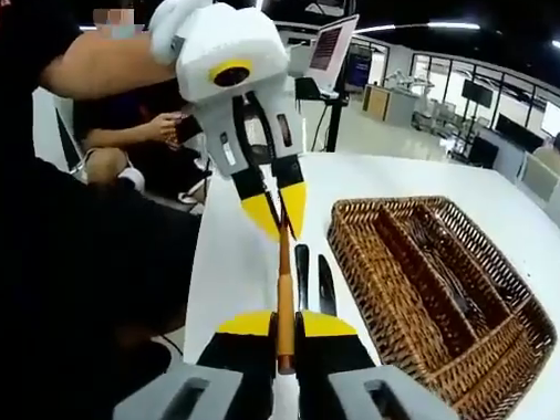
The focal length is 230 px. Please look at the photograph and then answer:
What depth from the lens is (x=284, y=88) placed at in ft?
0.527

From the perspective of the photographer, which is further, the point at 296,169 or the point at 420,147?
the point at 420,147

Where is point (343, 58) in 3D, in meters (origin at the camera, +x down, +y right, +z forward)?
(-0.399, 0.166, 0.504)

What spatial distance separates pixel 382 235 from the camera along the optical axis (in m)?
0.327

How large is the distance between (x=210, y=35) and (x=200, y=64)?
1.8 cm

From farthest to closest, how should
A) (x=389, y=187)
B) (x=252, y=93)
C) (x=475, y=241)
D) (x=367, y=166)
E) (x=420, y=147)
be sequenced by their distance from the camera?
(x=420, y=147), (x=367, y=166), (x=389, y=187), (x=475, y=241), (x=252, y=93)

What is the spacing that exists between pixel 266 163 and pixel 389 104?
4705 mm

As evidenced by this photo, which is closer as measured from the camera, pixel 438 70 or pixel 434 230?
pixel 434 230

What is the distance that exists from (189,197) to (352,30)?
2.469 ft

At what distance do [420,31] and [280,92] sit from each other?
6.221 meters

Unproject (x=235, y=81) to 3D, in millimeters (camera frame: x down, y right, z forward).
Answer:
(-80, -28, 127)

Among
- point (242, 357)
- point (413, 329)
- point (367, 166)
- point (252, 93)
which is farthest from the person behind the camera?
point (367, 166)

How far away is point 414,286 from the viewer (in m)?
0.251

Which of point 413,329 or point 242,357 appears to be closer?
point 242,357

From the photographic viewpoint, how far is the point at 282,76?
152 millimetres

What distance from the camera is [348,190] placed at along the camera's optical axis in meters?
0.453

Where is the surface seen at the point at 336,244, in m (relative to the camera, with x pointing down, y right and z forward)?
(0.046, 0.075, 0.299)

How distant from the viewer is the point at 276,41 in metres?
0.109

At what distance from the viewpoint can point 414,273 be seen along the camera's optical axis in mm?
254

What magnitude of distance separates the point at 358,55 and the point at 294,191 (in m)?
6.351

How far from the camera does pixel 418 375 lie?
0.418 ft

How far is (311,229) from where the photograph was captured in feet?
1.151

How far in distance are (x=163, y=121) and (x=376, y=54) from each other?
21.323 ft
